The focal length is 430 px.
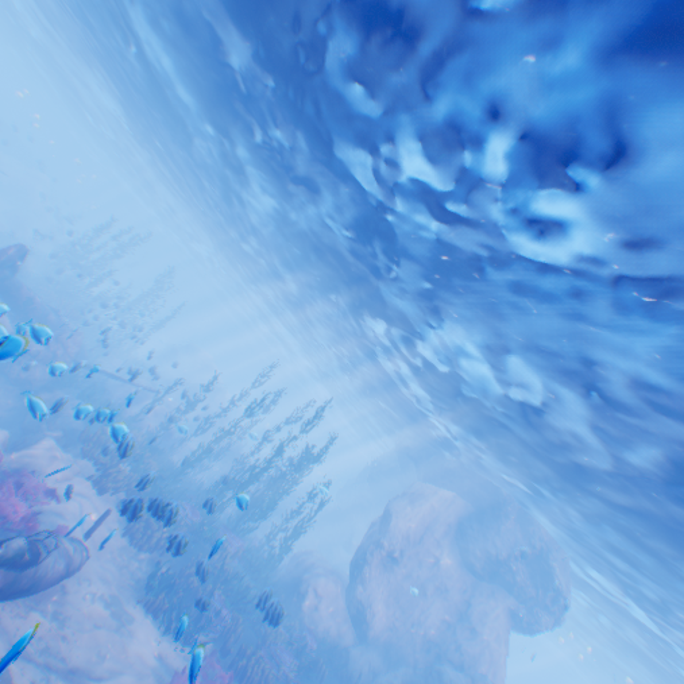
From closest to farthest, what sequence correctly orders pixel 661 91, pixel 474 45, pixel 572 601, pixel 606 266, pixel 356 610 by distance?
pixel 661 91 → pixel 474 45 → pixel 606 266 → pixel 356 610 → pixel 572 601

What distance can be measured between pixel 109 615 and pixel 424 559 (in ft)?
50.4

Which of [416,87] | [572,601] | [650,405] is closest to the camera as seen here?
[416,87]

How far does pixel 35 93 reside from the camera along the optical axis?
68.6 m

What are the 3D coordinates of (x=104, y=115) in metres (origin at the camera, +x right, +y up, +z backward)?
(-19.85, 19.18, -37.08)

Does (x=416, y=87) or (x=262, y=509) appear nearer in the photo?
(x=416, y=87)

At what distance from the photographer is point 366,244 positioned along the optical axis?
15.5m

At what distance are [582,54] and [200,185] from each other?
2697 centimetres

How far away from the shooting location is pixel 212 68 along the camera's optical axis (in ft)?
49.1

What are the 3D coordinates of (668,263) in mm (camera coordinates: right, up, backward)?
(5540, 1329, -6868)

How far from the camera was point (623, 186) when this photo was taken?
652 cm

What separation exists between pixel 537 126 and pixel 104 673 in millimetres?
14541

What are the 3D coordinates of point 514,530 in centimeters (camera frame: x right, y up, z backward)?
(946, -1022, -2333)

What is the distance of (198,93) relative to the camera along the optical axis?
17576mm

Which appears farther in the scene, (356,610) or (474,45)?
(356,610)

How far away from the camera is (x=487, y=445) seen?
69.6ft

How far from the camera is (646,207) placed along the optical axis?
647 centimetres

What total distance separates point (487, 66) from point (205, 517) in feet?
63.0

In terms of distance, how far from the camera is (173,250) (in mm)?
79865

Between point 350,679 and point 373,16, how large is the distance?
2224 cm

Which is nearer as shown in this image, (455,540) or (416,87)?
(416,87)

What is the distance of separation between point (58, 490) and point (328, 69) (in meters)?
14.6

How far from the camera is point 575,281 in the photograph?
8.81m
